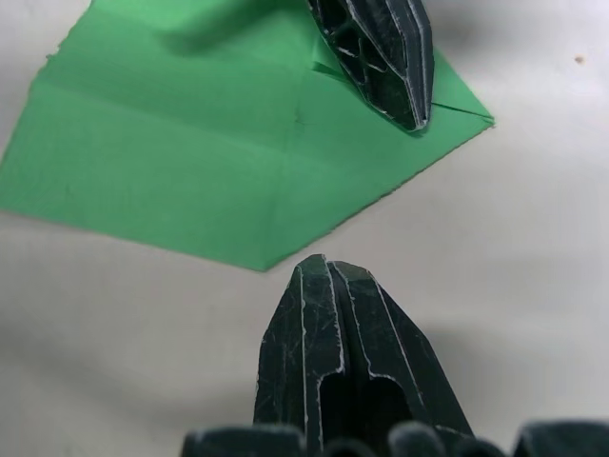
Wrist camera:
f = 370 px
Give the depth of the spot at (20,47) relative to the camera. (in inches) Round it. Spell it out.
Answer: five inches
The spot at (425,370) closer than the spot at (492,329)?
Answer: yes
Estimate the camera's range to the spot at (93,417). (in inches) Round it. Spell it out.
Answer: four inches
Camera distance of the spot at (300,216)? (in inches) Round it. Spell it out.
Answer: five inches
Report the point-to-point distance between the spot at (300,216) and the spot at (425,370). (in inches) Round it. Spell it out.
Answer: three inches
